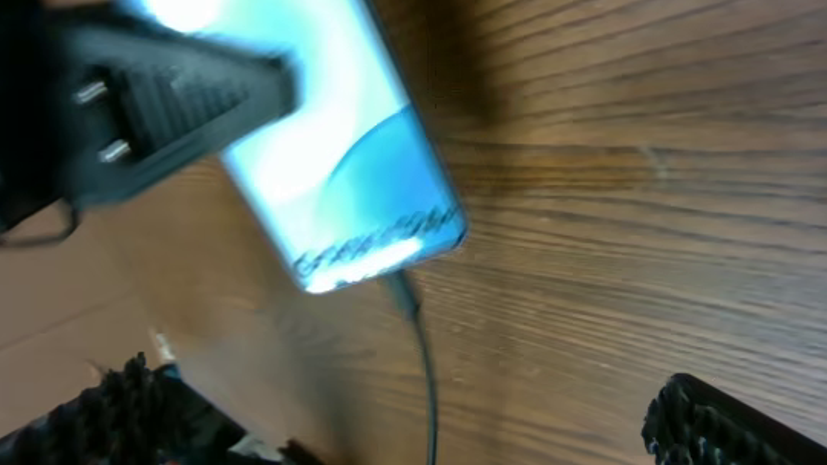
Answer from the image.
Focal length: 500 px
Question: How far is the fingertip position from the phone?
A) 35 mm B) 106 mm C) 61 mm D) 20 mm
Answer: B)

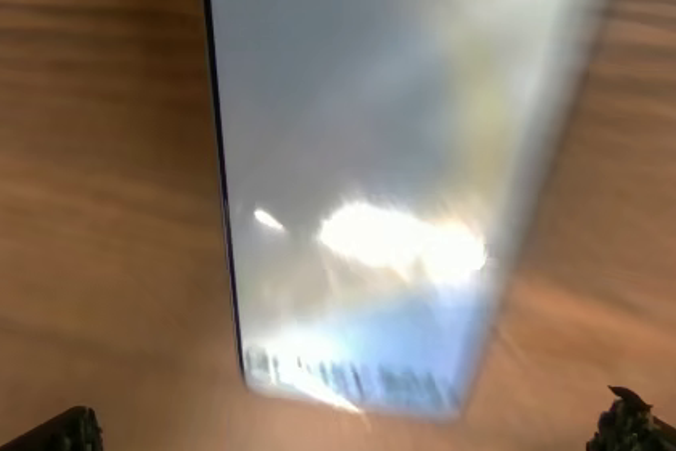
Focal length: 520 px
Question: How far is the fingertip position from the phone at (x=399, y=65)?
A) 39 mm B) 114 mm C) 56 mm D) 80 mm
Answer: D)

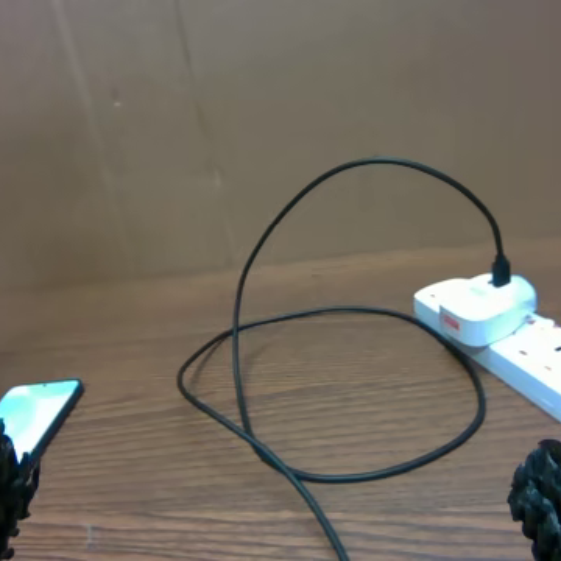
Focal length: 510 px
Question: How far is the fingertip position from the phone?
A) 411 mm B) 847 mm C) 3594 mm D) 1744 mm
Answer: A)

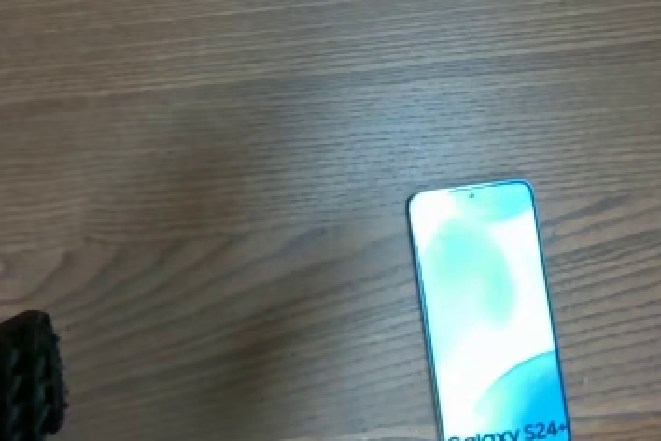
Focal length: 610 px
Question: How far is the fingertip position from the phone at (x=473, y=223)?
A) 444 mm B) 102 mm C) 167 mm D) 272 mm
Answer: D)

